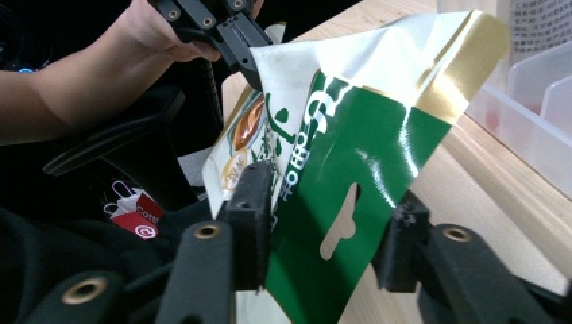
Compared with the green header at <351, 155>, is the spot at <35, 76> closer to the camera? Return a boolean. False
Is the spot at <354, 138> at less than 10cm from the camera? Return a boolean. True
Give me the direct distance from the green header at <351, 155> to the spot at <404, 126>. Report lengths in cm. 1.6cm
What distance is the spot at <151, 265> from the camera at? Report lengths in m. 0.283m
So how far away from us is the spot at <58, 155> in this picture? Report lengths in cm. 42.7cm
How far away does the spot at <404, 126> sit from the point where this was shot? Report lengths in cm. 7.3cm
